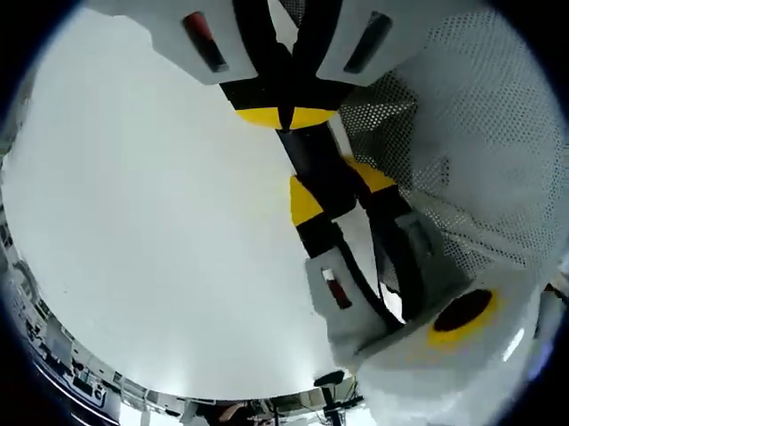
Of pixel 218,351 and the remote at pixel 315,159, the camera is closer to the remote at pixel 315,159.
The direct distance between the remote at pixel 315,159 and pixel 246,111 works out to 6.7cm.
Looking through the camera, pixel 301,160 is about 13.6cm away.
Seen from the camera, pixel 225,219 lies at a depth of 16.1cm.
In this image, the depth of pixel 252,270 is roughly 18.5cm.
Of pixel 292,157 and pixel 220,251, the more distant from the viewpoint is pixel 220,251.
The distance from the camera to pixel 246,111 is 8.3cm.
